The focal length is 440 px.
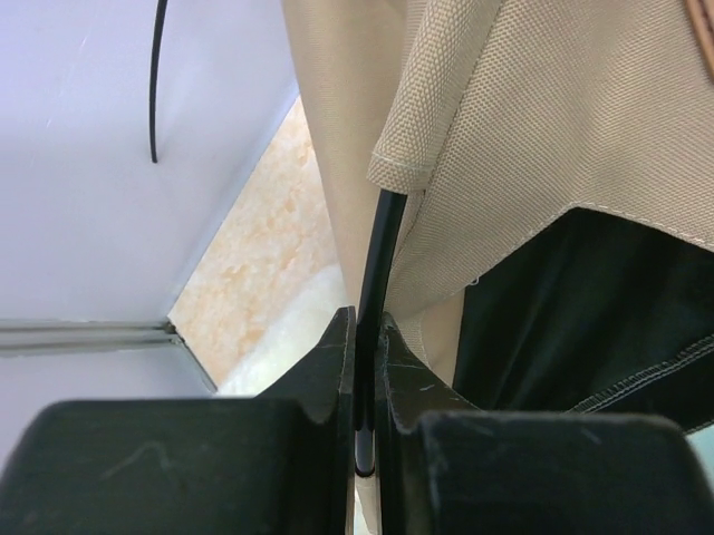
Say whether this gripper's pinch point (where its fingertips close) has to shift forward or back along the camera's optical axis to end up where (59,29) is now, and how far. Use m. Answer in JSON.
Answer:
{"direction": "forward", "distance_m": 0.239}

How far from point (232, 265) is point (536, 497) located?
2.023 feet

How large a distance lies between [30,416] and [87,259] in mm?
188

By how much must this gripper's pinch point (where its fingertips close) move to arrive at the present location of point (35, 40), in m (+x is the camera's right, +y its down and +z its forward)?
(-0.291, -0.221, 0.233)

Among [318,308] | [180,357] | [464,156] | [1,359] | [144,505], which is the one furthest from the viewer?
[180,357]

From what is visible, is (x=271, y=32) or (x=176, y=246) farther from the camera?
(x=176, y=246)

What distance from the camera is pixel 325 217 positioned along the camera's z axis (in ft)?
1.777

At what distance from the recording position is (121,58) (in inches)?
17.12

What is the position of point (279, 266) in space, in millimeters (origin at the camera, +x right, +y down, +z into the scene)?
(-109, -2, 570)

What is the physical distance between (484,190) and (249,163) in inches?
21.59

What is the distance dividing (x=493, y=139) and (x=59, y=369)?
2.019ft

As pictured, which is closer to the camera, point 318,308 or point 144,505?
point 144,505

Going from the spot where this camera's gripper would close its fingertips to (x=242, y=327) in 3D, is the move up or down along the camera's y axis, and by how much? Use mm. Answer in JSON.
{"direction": "down", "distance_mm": 61}

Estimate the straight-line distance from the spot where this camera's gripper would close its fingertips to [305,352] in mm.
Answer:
246

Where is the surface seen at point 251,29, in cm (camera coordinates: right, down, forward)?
(-13.1, -28.0, 50.7)

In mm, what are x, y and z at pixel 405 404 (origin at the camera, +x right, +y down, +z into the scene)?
(7, 23, 74)

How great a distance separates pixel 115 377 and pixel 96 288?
0.402ft

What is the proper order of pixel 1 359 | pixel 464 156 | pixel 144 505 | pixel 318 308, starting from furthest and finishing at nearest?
pixel 1 359, pixel 318 308, pixel 464 156, pixel 144 505

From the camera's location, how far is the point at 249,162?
61.2 cm

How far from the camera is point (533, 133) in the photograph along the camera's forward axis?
0.110 meters

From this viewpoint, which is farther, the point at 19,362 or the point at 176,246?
the point at 176,246

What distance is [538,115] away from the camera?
10.8 centimetres

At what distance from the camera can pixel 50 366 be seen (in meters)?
0.534

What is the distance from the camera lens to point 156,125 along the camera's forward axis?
1.643 feet

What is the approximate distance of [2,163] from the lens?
421mm

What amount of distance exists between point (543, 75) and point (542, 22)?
0.011 meters

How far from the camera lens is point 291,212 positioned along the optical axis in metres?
0.570
